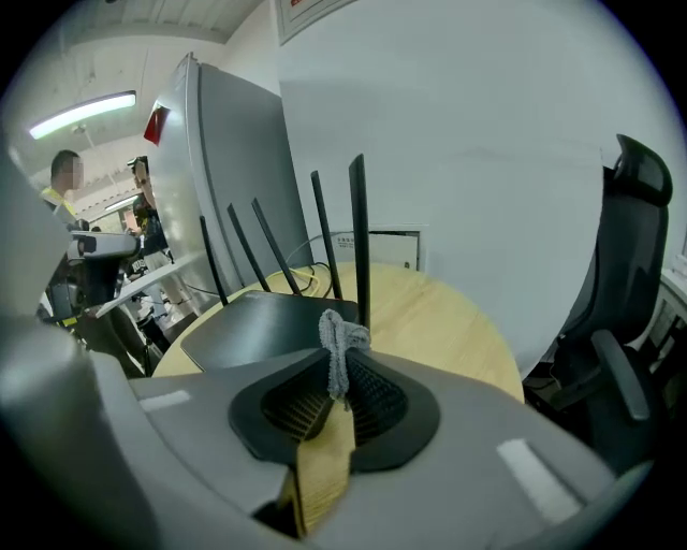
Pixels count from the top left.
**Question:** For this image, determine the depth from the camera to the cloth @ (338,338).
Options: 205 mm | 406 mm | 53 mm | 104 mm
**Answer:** 104 mm

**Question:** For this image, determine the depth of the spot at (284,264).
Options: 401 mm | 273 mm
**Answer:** 273 mm

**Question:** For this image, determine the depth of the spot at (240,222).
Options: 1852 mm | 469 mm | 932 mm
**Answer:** 469 mm

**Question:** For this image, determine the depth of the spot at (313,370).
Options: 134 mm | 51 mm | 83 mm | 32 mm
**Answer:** 83 mm

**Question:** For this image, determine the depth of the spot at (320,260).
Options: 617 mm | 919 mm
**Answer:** 617 mm

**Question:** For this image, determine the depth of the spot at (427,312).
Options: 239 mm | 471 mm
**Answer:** 239 mm

